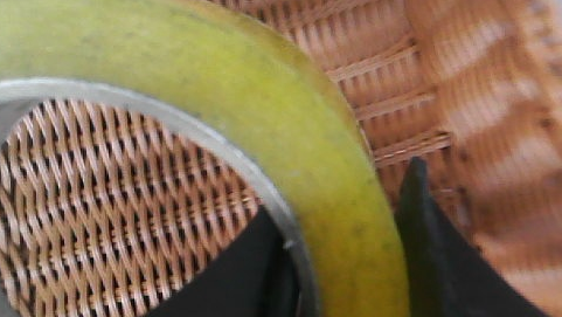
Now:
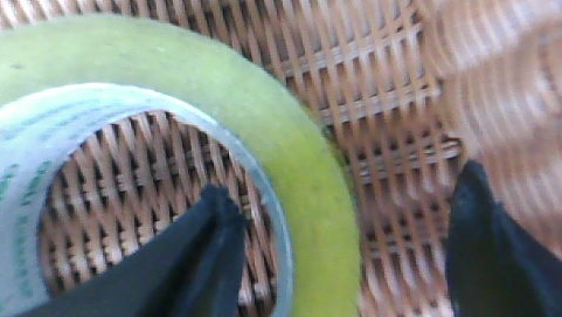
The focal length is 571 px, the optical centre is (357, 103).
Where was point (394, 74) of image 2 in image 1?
[396, 84]
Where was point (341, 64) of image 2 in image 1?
[355, 77]
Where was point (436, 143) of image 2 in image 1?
[431, 136]
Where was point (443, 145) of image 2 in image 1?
[437, 138]
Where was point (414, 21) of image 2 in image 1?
[411, 44]
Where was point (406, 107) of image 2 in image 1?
[406, 109]
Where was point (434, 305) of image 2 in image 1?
hidden
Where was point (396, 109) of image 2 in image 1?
[399, 111]
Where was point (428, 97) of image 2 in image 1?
[424, 101]
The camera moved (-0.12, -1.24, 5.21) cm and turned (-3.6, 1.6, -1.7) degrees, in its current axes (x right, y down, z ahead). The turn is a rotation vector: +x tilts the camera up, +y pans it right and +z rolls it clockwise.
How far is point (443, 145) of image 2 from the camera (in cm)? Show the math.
Same point in image 1: (437, 138)
Lens distortion: small
With the camera's turn undone = (437, 138) rotated by (3.6, -1.6, 1.7) degrees = (420, 104)
Disparity in y = 104 - 145 = -41 px
Pixels from centre = 104 - 103 = 1 px
Depth = (focal length * move down - pixels from centre * move ahead) / disparity = (571 * (-1.24) - 1 * 5.21) / (-41) = (-708.04 - 5.21) / (-41) = -713.25 / (-41) = 17.4 cm
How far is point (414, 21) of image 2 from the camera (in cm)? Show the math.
Same point in image 1: (411, 44)
Lens distortion: small
With the camera's turn undone = (411, 44) rotated by (3.6, -1.6, 1.7) degrees = (398, 9)
Disparity in x = 398 - 414 = -16 px
Pixels from centre = 398 - 357 = 41 px
Depth = (focal length * move right - pixels from centre * move ahead) / disparity = (571 * (-0.12) - 41 * 5.21) / (-16) = (-68.52 - 213.61) / (-16) = -282.13 / (-16) = 17.6 cm
